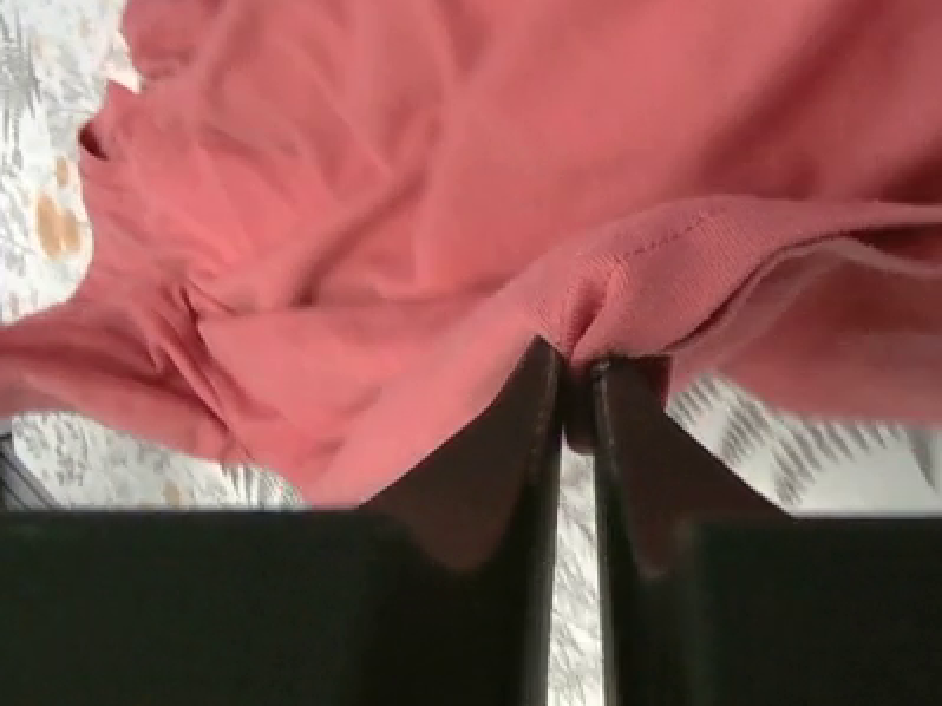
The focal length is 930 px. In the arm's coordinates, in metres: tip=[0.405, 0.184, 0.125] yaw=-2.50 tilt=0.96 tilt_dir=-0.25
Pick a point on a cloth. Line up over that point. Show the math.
Cloth: at (829, 31)
Spot straight below the gripper: (881, 249)
Error right in the image ≈ -0.012 m
Error up in the image ≈ 0.053 m
Image right, in the arm's axes = (cos(yaw), sin(yaw)) = (cos(-2.50), sin(-2.50)) = (-0.801, -0.598)
Image up, in the arm's axes = (-sin(yaw), cos(yaw)) = (0.598, -0.801)
Move = error right · image right + error up · image up = -0.012 · (-0.801, -0.598) + 0.053 · (0.598, -0.801) = (0.041, -0.035) m
Target = tip + move = (0.405, 0.184) + (0.041, -0.035) = (0.446, 0.149) m
Distance to move = √(0.041² + (-0.035)²) = 0.054 m
Lined up before moving (within 0.02 m)? 0.054 ≥ 0.02, so no
